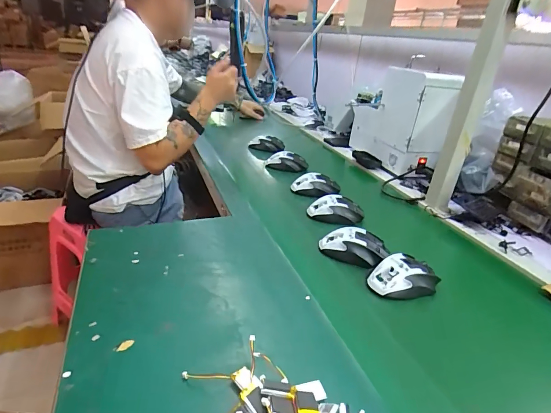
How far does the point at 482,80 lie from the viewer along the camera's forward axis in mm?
694

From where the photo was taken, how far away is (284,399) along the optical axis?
32.1 cm

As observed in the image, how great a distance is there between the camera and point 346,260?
1.968ft

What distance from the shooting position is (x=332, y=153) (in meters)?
1.270

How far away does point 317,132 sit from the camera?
142.3 cm

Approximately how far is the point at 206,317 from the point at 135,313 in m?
0.087

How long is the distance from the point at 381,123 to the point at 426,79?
8.48 inches

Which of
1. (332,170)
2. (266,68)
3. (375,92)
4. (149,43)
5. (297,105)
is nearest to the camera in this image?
(149,43)

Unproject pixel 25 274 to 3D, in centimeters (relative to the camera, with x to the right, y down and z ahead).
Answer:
(-110.5, 30.3, 154.6)

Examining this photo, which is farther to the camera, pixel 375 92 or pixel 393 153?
pixel 375 92

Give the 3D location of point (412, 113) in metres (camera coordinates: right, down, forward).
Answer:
(0.361, -0.245, 0.918)

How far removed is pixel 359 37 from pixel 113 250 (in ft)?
4.694

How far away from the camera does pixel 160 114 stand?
944mm

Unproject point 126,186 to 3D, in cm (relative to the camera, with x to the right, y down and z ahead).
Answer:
(-44.3, -5.8, 103.6)

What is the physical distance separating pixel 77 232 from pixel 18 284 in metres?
0.692

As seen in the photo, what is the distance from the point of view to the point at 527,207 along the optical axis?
0.763 meters

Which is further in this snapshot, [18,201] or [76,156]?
[18,201]

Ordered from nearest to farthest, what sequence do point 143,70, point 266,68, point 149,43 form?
1. point 143,70
2. point 149,43
3. point 266,68

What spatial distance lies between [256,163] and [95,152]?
18.89 inches

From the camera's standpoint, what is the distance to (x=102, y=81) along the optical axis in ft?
3.034

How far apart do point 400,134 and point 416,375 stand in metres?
0.702

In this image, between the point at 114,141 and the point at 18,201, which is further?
the point at 18,201

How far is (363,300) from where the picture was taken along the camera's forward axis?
532 millimetres
